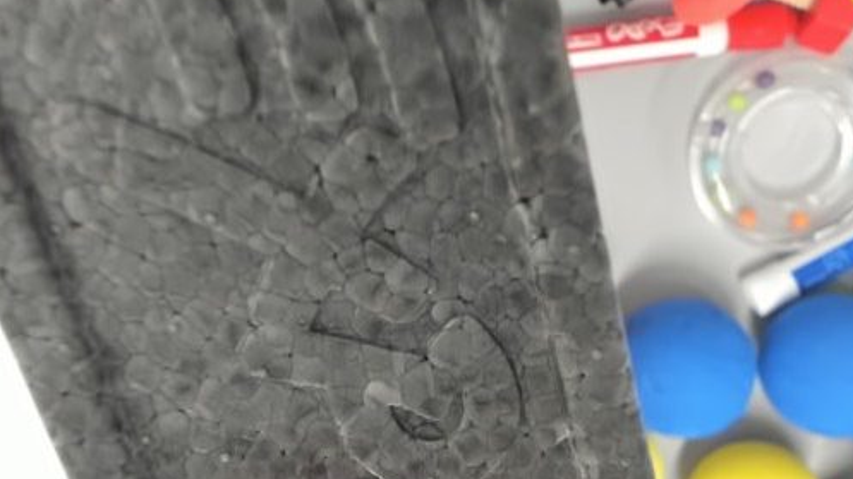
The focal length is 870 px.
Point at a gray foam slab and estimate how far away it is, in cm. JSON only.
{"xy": [323, 291], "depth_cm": 7.2}
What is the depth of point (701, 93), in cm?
37.5
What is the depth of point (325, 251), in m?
0.071
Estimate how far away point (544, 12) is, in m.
0.062
